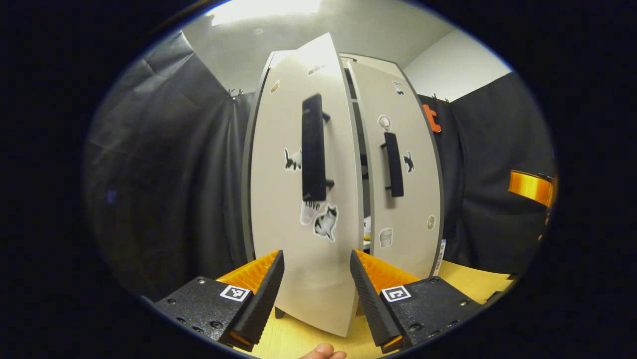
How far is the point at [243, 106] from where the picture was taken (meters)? 0.969 m
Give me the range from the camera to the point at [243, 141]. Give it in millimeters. 911 mm
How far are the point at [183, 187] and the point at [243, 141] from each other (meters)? 0.530 m
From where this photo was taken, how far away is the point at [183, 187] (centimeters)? 49.7 cm
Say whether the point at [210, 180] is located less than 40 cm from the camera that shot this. no
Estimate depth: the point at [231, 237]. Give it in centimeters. 78.7 cm
